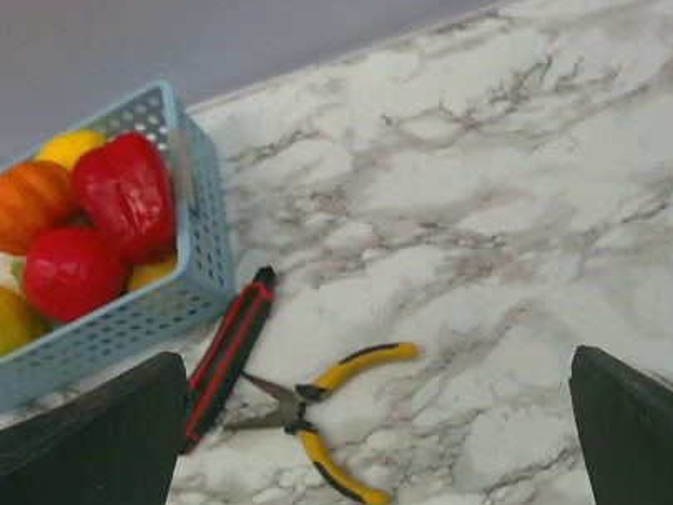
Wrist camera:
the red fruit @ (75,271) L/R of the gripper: Left.
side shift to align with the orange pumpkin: 28 centimetres to the left.
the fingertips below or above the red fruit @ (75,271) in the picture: Below.
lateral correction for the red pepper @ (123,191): 19 centimetres to the left.
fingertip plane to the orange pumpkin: 28 centimetres.
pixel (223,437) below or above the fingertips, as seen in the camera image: Below.
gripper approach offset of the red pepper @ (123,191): 27 centimetres.
